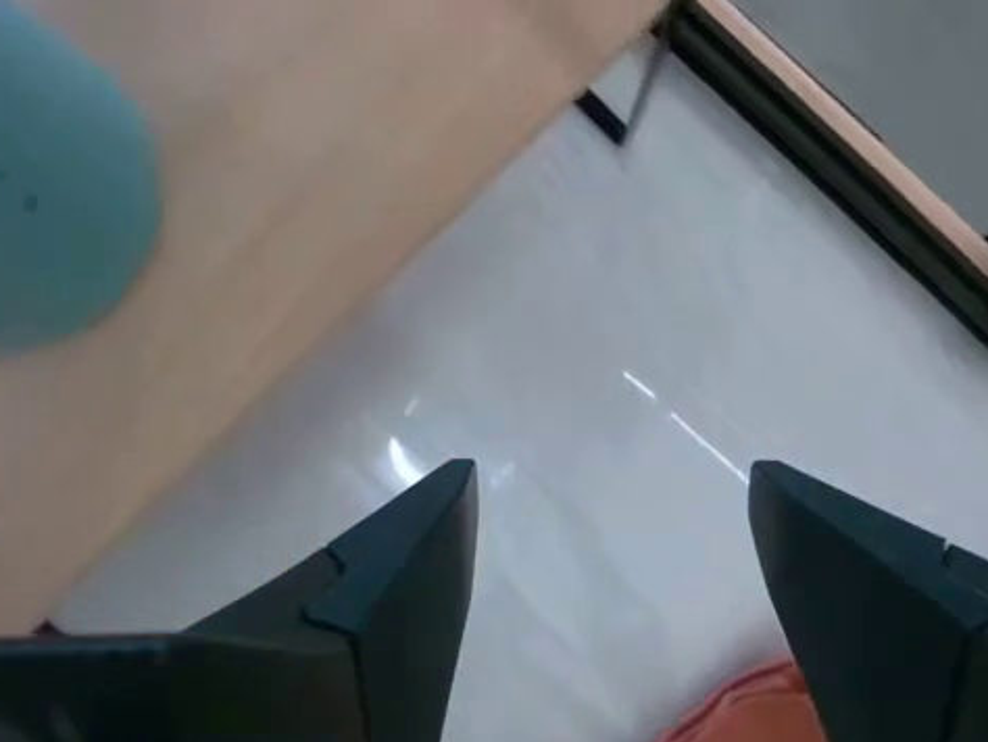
Would a 0.1 metres advance of the TCP along its approach vector fall short of the teal mug?
No
With respect to the gripper, is the teal mug located on the left or on the right?
Left
by how far is the teal mug above or below the gripper axis in the wrist cam image
In m, please.
Up 0.046 metres
